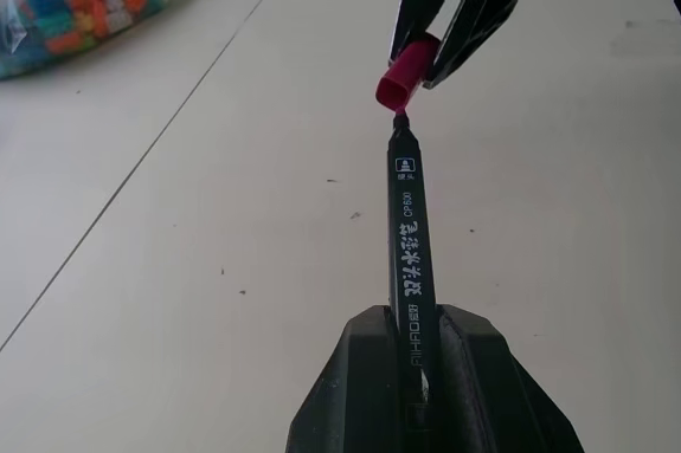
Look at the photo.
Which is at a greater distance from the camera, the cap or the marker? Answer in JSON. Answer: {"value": "cap"}
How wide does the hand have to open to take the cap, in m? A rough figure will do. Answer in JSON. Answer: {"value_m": 0.01}
